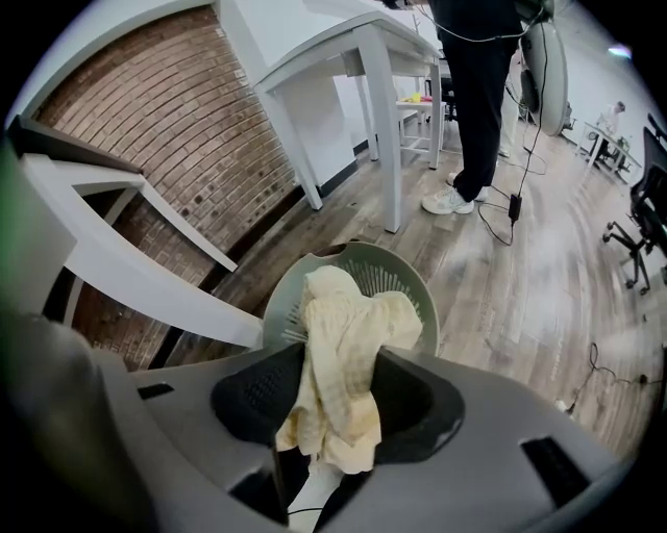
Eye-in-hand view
From the lens, the spot at pixel column 197, row 198 is about 602 millimetres away.
The camera is separated from the spot at pixel column 417, row 161 by 981 millimetres.
As far as I can tell, the spot at pixel column 239, row 212 is 807 millimetres from the camera.
The distance from the camera to the spot at pixel column 293, row 244 is 838 millimetres.
The spot at pixel column 277, row 225 is at a depth of 978 millimetres.
Seen from the camera, the spot at pixel column 366, row 179 lies at a depth of 994 millimetres.
The distance between the lens and the spot at pixel column 459, row 224 is 611 millimetres.
As the crow flies, the spot at pixel column 239, row 212 to the spot at pixel column 417, row 161 is 1282 millimetres.
